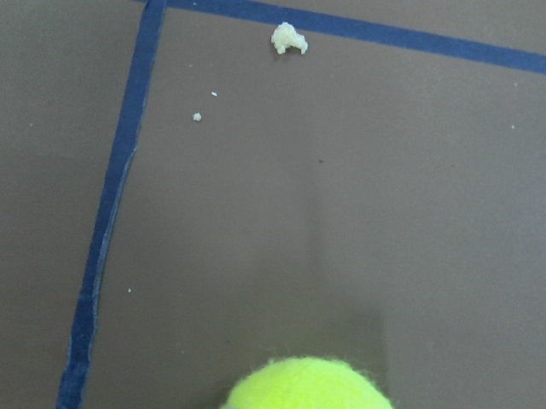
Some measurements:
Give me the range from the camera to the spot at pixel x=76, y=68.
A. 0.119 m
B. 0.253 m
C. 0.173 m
C.
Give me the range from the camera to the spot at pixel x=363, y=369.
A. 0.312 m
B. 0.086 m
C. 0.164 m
C.
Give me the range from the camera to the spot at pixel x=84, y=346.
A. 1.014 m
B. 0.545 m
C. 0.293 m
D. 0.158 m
D.
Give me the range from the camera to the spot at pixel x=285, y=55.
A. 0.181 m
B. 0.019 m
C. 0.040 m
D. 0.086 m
A.
